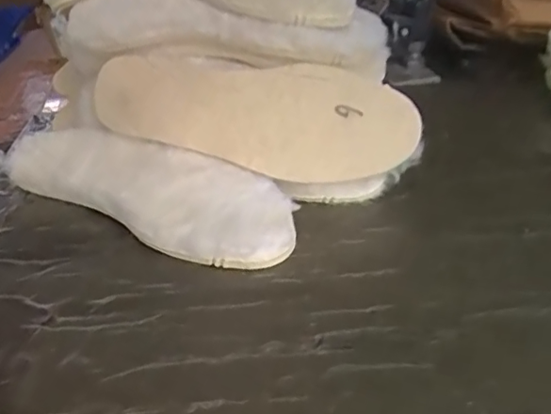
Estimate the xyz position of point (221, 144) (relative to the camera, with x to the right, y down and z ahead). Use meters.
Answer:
(-0.043, -0.050, 0.438)

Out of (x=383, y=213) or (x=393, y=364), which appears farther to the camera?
(x=383, y=213)

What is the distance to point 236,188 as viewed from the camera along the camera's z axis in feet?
1.39

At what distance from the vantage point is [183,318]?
34.7 centimetres

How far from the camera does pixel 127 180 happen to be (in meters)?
0.43

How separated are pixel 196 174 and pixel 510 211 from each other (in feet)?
0.83

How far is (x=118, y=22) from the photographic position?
0.47m

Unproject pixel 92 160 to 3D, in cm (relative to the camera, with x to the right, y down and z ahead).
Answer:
(-15.0, -3.8, 44.9)

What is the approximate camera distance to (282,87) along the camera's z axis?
43.3 centimetres

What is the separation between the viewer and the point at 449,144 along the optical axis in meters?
0.52

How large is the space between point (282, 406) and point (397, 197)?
22.5cm

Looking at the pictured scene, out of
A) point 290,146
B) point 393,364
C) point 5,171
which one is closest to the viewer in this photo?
point 393,364

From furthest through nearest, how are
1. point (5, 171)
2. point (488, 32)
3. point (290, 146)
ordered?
point (488, 32), point (5, 171), point (290, 146)

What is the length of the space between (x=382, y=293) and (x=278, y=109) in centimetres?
16.7

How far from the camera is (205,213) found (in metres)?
0.40

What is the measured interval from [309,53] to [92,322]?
25.8cm

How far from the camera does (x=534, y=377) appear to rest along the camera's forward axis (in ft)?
0.98

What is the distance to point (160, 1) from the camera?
1.537ft

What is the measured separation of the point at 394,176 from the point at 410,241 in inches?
2.31

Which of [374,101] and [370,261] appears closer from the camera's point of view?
[370,261]

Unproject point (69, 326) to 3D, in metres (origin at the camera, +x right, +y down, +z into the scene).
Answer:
(-0.128, 0.075, 0.341)

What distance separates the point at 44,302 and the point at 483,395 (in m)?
0.28

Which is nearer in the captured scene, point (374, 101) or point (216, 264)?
point (216, 264)
